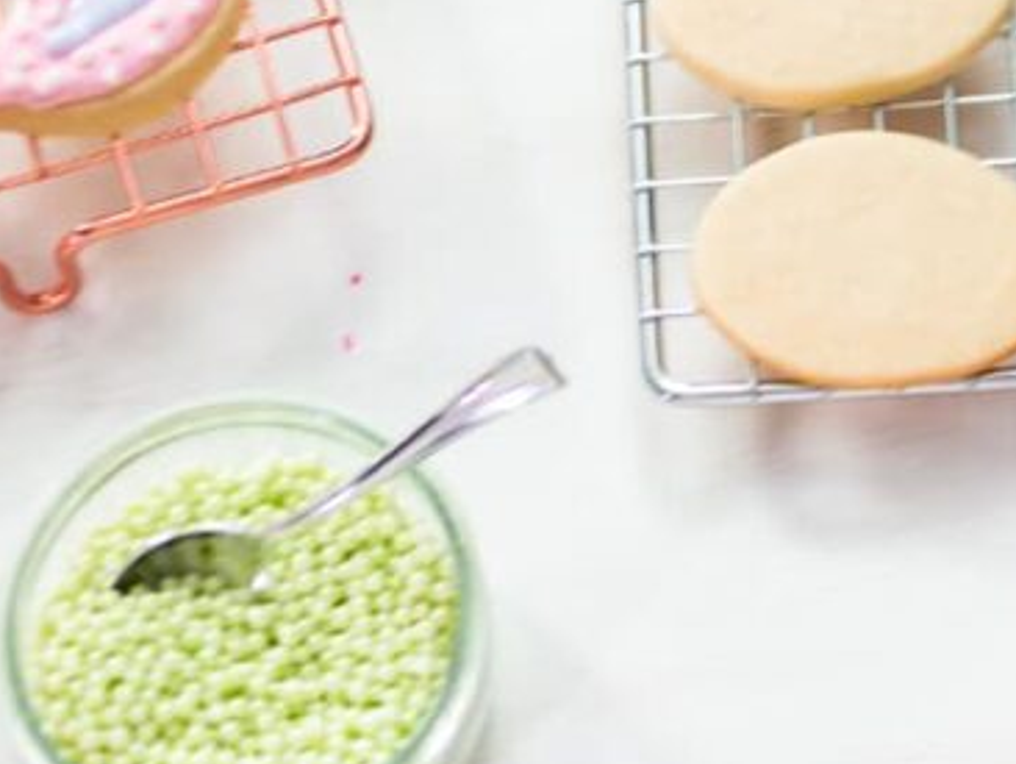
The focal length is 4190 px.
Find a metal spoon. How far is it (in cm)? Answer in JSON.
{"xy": [395, 459], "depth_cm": 73.4}
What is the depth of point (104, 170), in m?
0.80
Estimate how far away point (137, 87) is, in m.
0.76
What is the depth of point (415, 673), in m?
0.73
